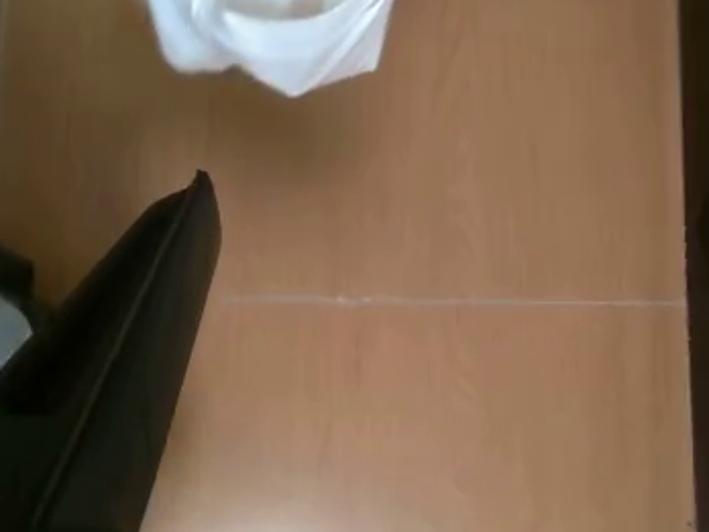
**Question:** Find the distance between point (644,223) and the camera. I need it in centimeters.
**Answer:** Around 79.0 centimeters.

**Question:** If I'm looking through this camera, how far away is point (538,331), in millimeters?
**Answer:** About 774 millimeters.

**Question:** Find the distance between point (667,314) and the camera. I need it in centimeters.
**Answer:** The depth is 78.5 centimeters.

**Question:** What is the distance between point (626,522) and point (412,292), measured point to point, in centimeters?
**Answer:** Close to 36.9 centimeters.

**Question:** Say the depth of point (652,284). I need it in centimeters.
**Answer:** Estimated at 78.6 centimeters.

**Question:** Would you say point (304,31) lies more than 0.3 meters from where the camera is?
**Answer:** Yes.

